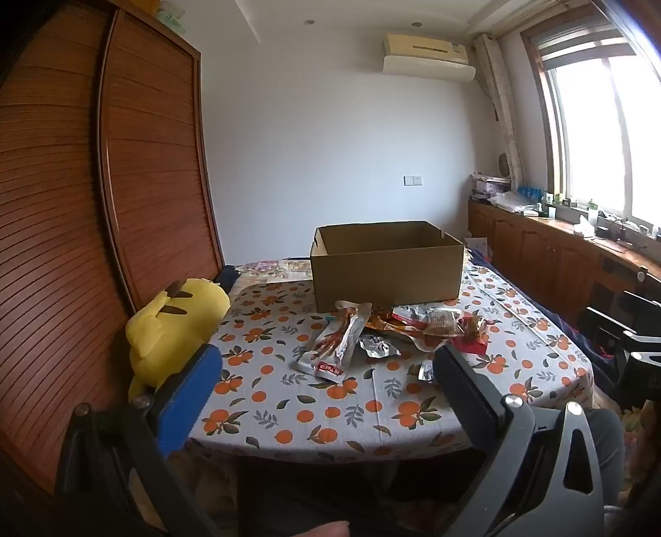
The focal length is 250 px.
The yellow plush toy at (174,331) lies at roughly 0.57 metres from the camera.
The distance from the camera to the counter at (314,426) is 0.26 metres.
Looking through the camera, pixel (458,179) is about 2.06 metres away.
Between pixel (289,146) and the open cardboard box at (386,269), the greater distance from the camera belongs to pixel (289,146).
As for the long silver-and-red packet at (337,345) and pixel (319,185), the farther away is pixel (319,185).
